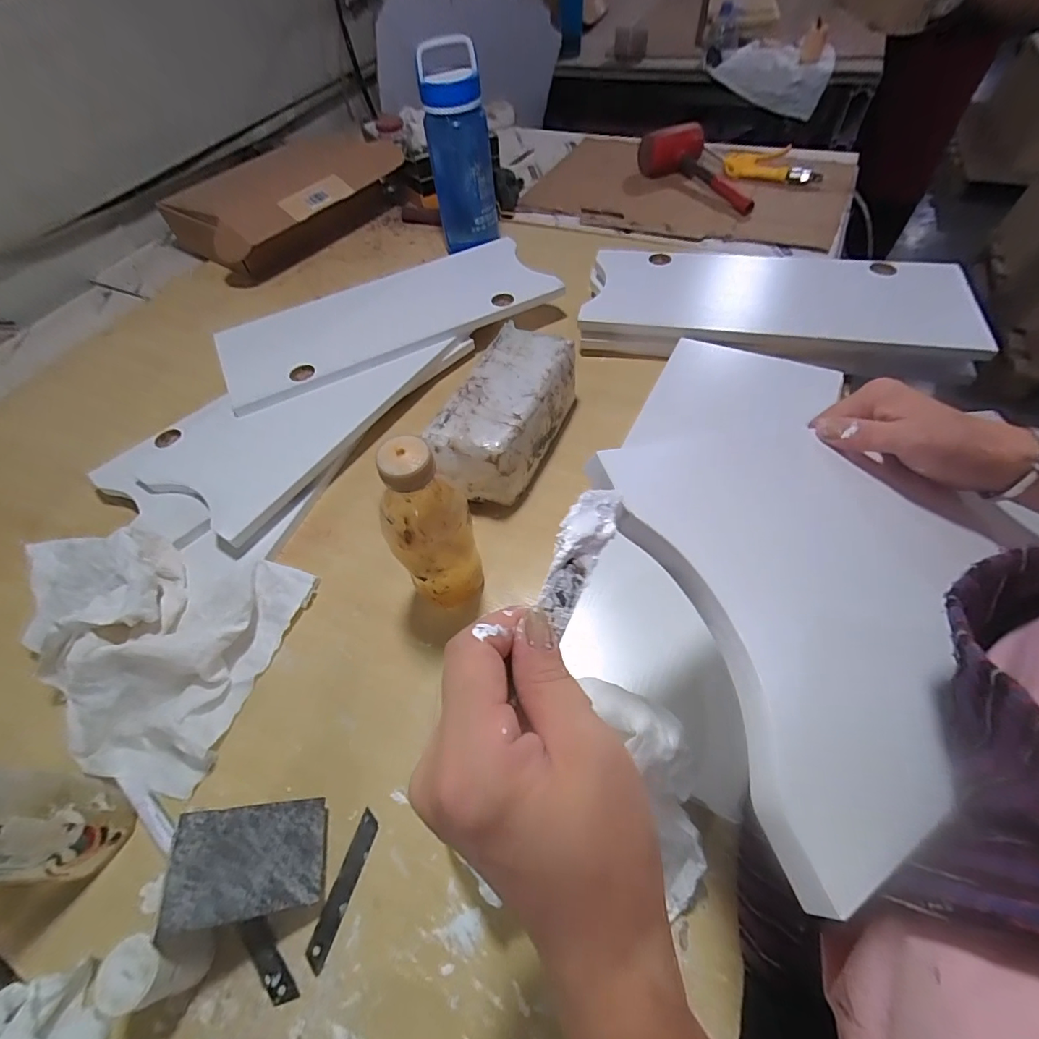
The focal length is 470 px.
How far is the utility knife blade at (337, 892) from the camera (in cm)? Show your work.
Edge pixels: (373, 813), (310, 968)
Physical span ≈ 12.8 cm
Span in the image = √((373 - 310)² + (968 - 813)²) = 167 px
Distance from the camera = focal length × physical span / span in the image = 470 × 12.8 / 167 = 36.0 cm
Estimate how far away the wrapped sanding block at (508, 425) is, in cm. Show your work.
Edge pixels: (568, 339), (458, 487)
Physical span ≈ 22.3 cm
Span in the image = √((568 - 458)² + (487 - 339)²) = 184 px
Distance from the camera = focal length × physical span / span in the image = 470 × 22.3 / 184 = 57.0 cm
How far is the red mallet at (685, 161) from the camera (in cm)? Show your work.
Edge pixels: (637, 155), (753, 202)
Physical span ≈ 28.0 cm
Span in the image = √((753 - 637)² + (202 - 155)²) = 125 px
Distance from the camera = focal length × physical span / span in the image = 470 × 28.0 / 125 = 105.3 cm
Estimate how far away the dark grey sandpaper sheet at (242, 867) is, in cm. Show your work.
Edge pixels: (166, 870), (325, 870)
Physical span ≈ 11.4 cm
Span in the image = 325 - 166 = 159 px
Distance from the camera = focal length × physical span / span in the image = 470 × 11.4 / 159 = 33.7 cm
